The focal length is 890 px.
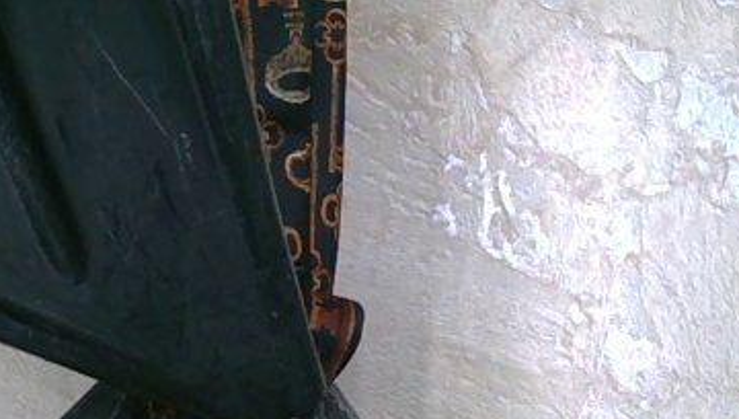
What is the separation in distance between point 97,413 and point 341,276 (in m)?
0.06

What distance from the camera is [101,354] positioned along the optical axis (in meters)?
0.10

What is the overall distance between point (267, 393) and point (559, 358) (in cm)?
6.6

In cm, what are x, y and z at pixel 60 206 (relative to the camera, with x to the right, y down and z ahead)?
(-3.2, 0.0, 8.8)

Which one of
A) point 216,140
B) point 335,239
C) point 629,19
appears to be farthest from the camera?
point 629,19

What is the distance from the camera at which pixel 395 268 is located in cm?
15.8

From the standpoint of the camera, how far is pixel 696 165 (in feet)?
0.55

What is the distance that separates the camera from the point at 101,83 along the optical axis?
0.270 ft

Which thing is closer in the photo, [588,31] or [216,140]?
[216,140]

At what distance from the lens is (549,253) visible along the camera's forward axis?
0.16m

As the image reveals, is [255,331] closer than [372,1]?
Yes

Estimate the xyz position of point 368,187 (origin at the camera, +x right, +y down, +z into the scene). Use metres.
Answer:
(-0.001, -0.004, 0.160)

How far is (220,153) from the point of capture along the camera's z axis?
0.291 feet

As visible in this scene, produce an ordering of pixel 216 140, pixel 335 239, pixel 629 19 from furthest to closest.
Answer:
pixel 629 19, pixel 335 239, pixel 216 140

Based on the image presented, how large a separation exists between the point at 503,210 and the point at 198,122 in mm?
86

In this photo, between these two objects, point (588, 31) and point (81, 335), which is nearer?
point (81, 335)

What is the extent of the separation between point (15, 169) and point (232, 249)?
25mm

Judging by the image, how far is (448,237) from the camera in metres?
0.16

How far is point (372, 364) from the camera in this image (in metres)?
0.15

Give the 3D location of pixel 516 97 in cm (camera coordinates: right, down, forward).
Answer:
(2.6, -2.0, 16.5)

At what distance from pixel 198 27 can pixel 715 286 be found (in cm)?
11.6

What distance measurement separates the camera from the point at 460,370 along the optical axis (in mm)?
156
